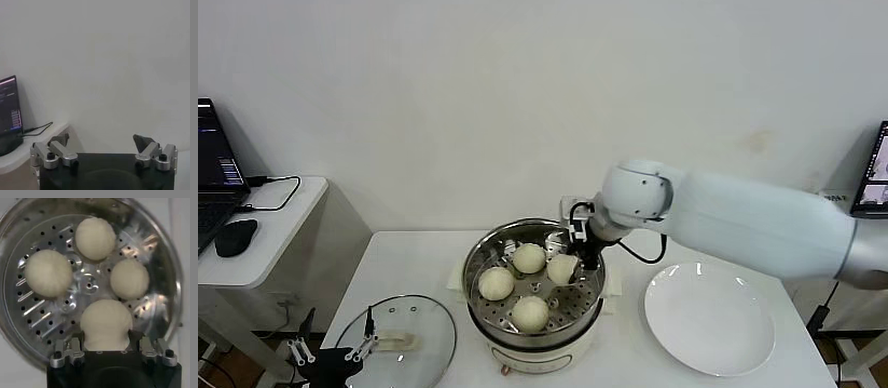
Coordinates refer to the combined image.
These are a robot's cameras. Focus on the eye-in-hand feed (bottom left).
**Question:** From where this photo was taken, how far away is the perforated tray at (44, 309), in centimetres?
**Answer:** ~28.2 cm

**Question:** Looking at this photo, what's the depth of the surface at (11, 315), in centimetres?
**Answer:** ~26.1 cm

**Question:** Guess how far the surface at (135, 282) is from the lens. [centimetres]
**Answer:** ~28.5 cm

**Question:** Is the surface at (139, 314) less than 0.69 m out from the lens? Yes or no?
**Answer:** Yes

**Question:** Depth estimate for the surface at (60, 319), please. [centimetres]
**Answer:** ~28.6 cm

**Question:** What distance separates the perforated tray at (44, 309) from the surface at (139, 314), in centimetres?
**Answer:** ~16.3 cm

